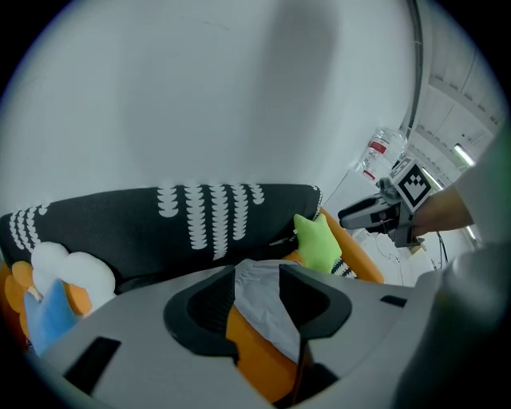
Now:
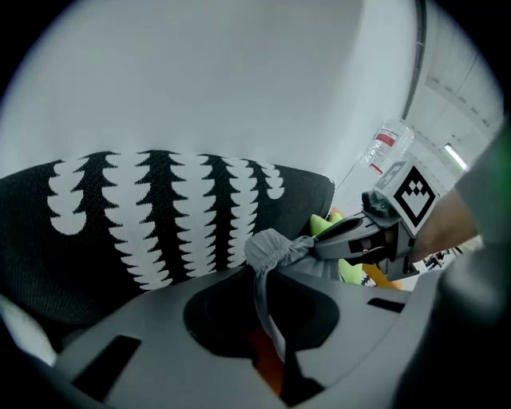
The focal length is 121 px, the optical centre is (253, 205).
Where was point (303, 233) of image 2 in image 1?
[289, 227]
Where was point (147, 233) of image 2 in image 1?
[201, 218]
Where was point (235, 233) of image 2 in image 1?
[237, 221]
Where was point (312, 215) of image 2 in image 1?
[295, 215]
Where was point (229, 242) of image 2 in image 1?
[234, 225]
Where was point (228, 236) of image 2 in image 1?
[233, 222]
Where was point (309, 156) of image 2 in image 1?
[289, 174]
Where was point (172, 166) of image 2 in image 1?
[211, 193]
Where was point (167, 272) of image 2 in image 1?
[205, 236]
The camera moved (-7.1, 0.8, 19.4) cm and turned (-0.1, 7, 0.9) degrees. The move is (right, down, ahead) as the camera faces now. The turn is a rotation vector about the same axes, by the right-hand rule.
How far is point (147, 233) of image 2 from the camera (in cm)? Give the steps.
Same point in image 1: (201, 218)
Lens distortion: too large to triangulate
Depth by eye: about 9.8 cm
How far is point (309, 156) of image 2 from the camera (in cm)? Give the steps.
Same point in image 1: (289, 174)
Lens distortion: too large to triangulate
Depth by eye: about 31.6 cm
